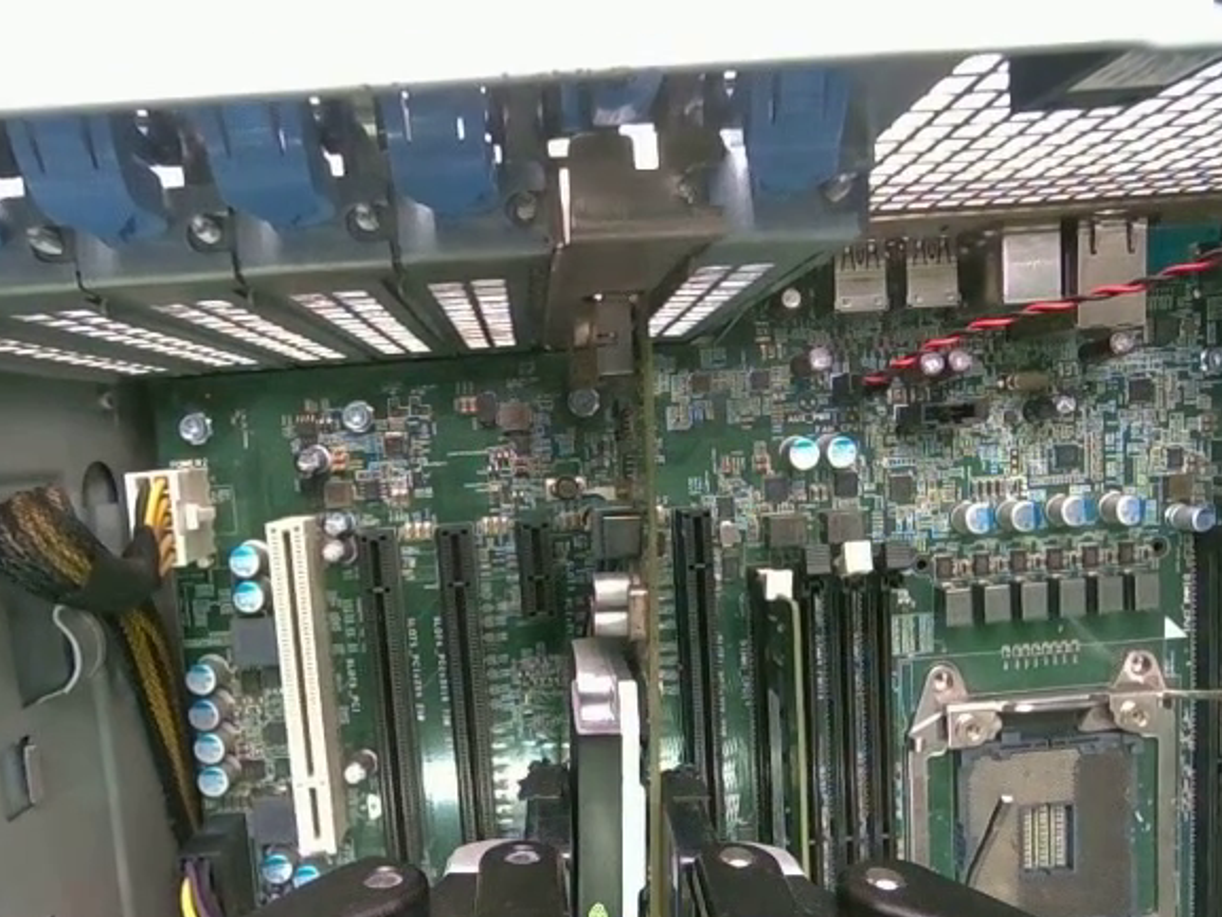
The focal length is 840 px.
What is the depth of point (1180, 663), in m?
0.229
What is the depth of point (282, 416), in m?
0.216
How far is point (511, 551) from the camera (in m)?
0.221
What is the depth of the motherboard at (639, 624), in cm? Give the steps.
True span: about 27.6 cm
Edges: (182, 622), (1196, 627)
Span in the image = sqrt((1196 - 182)^2 + (627 - 622)^2) = 1014 px
Depth = focal length * true span / span in the image = 840 * 27.6 / 1014 = 22.9 cm
